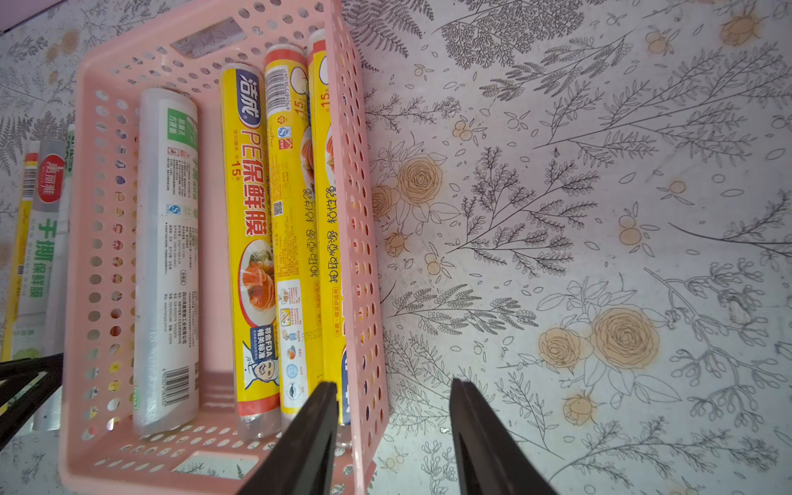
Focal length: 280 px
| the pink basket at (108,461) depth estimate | 8.7 in. |
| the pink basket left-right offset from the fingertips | Left 8.9 in. |
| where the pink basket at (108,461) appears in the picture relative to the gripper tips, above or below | Below. |
